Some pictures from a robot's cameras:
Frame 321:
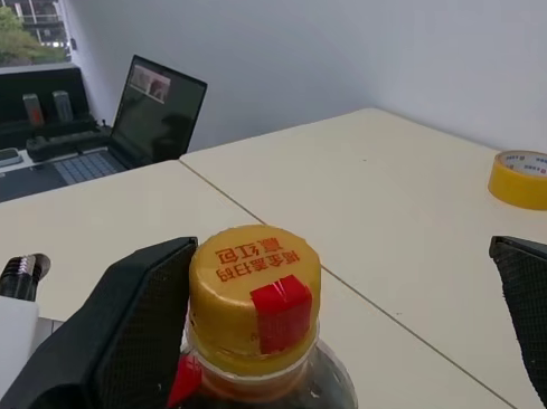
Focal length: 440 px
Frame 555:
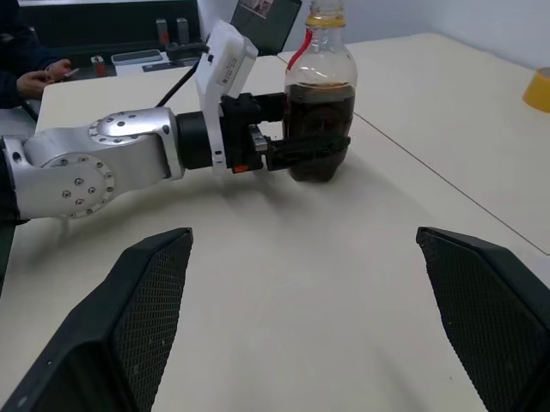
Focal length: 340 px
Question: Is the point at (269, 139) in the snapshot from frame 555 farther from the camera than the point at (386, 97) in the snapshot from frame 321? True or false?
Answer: False

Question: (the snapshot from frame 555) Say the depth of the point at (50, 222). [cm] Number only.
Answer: 28.8

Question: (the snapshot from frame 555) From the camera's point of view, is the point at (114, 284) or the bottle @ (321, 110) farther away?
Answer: bottle @ (321, 110)

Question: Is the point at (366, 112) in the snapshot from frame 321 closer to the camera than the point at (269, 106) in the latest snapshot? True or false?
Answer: False

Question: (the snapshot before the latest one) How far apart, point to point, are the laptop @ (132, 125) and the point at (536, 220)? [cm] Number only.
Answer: 78.4

